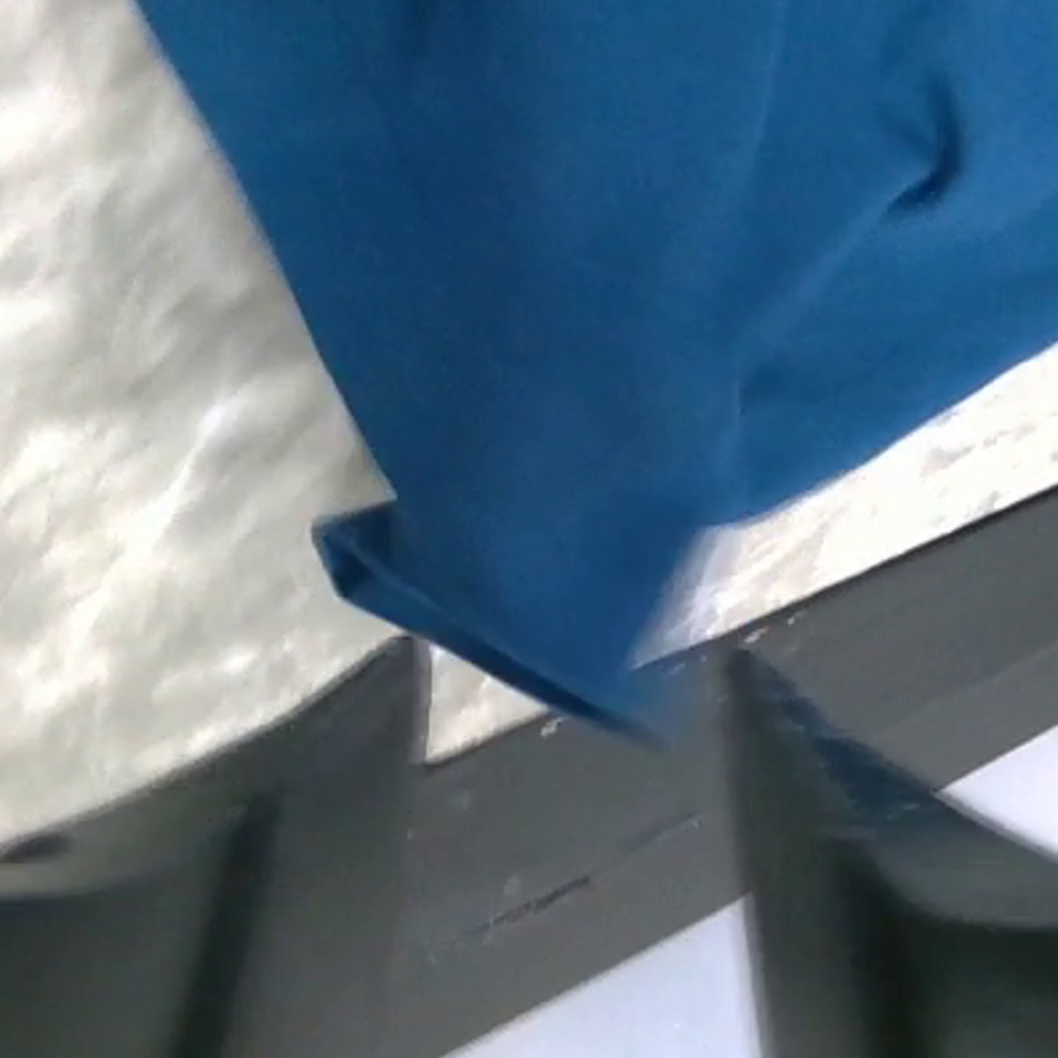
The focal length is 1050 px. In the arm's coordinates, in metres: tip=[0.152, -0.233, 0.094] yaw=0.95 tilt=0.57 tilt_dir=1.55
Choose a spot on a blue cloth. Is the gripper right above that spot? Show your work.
Blue cloth: pixel (659, 198)
Going straight down, the gripper lands at: (405, 433)
Offset right in the picture ~ 0.055 m
Offset up in the picture ~ 0.042 m
Picture right, in the arm's axes = (cos(yaw), sin(yaw)) = (cos(0.95), sin(0.95)) = (0.582, 0.813)
Picture up, in the arm's axes = (-sin(yaw), cos(yaw)) = (-0.813, 0.582)
Move = offset right * picture right + offset up * picture up = 0.055 * (0.582, 0.813) + 0.042 * (-0.813, 0.582) = (-0.002, 0.069) m
New position = tip + move = (0.152, -0.233) + (-0.002, 0.069) = (0.150, -0.164) m
Distance to move = sqrt((-0.002)**2 + 0.069**2) = 0.069 m
Lined up (within 0.02 m)? 0.069 >= 0.02, so no
